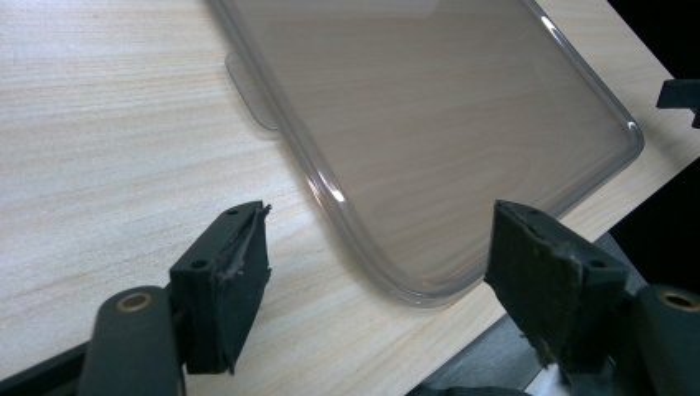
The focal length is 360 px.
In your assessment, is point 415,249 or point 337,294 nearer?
point 337,294

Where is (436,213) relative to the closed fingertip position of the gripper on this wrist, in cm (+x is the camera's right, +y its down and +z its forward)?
(3.3, 0.0, 6.4)

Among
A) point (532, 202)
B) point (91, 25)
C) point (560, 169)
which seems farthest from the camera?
point (560, 169)

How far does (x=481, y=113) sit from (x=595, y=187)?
10.5 centimetres

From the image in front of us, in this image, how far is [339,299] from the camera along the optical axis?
136 millimetres

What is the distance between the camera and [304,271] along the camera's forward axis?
0.135m

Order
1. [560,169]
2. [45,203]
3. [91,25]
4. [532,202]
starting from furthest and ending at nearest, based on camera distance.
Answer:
[560,169], [532,202], [91,25], [45,203]

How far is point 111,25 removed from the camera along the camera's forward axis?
0.480 feet

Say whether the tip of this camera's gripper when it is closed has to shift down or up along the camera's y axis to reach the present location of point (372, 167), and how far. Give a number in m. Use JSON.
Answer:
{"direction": "up", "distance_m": 0.022}

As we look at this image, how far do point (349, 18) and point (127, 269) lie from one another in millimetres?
185

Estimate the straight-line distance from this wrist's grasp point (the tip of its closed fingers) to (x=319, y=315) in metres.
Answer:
0.044

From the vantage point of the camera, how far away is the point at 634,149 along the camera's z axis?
318 mm

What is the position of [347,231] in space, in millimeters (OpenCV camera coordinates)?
(-1, 14, 151)

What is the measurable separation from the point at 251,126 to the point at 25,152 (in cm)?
7.5

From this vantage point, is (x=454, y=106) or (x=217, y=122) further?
(x=454, y=106)

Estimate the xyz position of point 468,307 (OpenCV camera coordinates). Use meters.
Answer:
(0.053, 0.049, 0.160)

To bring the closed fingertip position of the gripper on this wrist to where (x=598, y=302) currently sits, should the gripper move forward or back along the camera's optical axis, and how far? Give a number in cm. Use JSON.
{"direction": "back", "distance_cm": 5.0}

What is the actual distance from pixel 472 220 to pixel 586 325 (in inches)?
4.87

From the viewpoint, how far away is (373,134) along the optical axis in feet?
0.602

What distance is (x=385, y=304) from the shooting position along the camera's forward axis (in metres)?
0.143

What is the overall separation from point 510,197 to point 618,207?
0.115m

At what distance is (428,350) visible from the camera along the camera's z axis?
0.142 metres

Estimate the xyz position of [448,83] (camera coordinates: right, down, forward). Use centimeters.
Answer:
(6.4, -7.6, 23.5)

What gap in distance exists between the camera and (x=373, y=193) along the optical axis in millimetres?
166

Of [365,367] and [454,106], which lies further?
[454,106]

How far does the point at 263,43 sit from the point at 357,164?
78 millimetres

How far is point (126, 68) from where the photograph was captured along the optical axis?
0.141 m
